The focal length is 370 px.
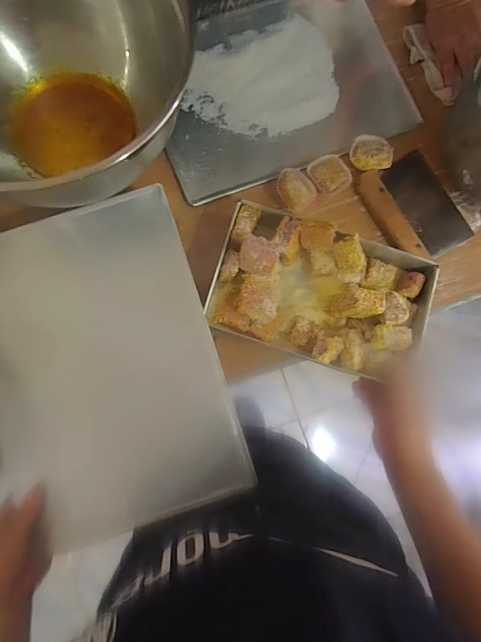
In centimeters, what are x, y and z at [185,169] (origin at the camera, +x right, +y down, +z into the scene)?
(-7.3, -20.0, 49.1)

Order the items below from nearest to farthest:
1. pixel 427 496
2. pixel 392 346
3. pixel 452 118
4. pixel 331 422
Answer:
1. pixel 427 496
2. pixel 392 346
3. pixel 452 118
4. pixel 331 422

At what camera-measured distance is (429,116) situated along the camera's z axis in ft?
1.732

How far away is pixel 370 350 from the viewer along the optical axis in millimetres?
462

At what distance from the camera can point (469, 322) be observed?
4.963 feet

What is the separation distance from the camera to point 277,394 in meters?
1.303

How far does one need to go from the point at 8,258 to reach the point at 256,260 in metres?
0.291

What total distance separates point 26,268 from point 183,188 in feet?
0.710

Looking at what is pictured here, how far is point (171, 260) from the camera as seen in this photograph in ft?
1.399

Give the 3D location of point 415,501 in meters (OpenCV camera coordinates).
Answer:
(0.179, 0.184, 0.378)

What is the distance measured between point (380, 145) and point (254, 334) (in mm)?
313

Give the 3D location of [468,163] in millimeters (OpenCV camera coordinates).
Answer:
(280, -193, 455)

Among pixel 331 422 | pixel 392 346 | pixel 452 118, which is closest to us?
pixel 392 346

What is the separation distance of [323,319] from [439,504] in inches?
9.11

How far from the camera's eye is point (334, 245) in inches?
17.76

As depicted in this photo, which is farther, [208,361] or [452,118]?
[452,118]

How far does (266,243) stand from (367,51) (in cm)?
39.0

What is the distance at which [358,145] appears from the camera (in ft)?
1.670

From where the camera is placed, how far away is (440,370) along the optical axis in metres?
1.611

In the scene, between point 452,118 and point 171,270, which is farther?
point 452,118

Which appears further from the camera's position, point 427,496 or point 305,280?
point 305,280

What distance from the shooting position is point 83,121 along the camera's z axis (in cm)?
49.5

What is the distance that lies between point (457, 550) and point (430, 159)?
487 mm
